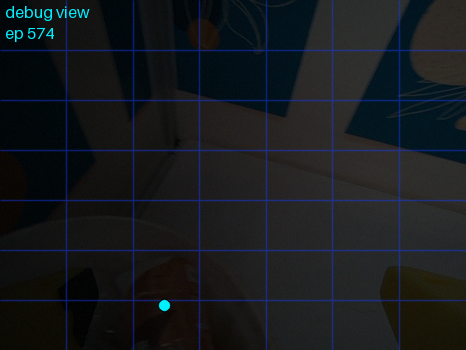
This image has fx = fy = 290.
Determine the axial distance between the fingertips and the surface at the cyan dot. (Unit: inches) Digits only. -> 2.8
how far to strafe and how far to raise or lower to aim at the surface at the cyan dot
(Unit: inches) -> left: 2.0 and down: 3.9
